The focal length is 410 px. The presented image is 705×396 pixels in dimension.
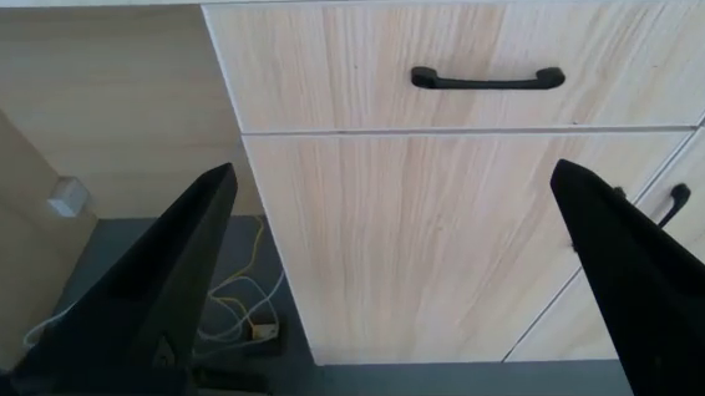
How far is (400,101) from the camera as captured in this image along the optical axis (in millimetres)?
377

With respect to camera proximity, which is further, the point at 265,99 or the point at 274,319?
the point at 274,319

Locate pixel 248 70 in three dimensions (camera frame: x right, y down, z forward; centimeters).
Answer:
(-8.6, -10.6, 34.4)

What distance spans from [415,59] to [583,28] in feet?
0.445

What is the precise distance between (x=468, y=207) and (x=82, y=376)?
51.5 centimetres

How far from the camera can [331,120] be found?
396mm

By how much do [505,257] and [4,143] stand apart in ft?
4.004

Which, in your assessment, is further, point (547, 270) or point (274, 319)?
point (274, 319)

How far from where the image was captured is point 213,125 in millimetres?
1113

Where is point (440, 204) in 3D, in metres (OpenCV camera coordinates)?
(0.115, 0.009, 0.534)

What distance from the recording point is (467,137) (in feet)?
1.387

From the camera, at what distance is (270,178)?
47.7cm

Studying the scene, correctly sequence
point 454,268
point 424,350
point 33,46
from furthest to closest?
point 424,350 > point 33,46 > point 454,268

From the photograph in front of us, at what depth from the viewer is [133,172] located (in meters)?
1.272

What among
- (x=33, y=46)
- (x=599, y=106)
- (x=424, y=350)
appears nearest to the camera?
(x=599, y=106)

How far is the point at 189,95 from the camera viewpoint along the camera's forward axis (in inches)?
40.38

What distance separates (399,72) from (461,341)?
924mm

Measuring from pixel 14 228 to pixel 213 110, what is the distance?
60.7 cm

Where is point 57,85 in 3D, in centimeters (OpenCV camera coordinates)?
(-69.8, -26.8, 99.6)

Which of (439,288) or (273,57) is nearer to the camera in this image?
(273,57)

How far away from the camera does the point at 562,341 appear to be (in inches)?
41.27

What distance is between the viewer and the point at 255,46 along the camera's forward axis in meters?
0.324

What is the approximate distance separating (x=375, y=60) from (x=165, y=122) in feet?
3.032
